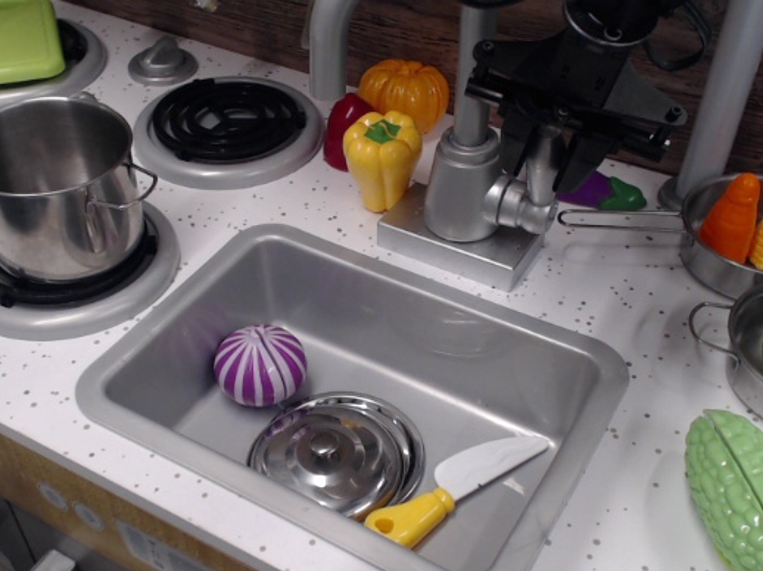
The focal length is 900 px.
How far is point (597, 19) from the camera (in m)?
0.382
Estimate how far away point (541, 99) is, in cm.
44.5
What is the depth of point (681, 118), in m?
0.420
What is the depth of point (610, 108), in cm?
42.0
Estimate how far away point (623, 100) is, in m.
0.423
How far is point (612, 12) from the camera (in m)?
0.377
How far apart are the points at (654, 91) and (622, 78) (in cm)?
1.7
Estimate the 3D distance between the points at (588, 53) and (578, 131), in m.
0.053
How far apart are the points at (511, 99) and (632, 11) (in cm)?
8.6
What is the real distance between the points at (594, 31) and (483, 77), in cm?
7.7
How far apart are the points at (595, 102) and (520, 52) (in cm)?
4.6
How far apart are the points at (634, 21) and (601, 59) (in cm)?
2.4
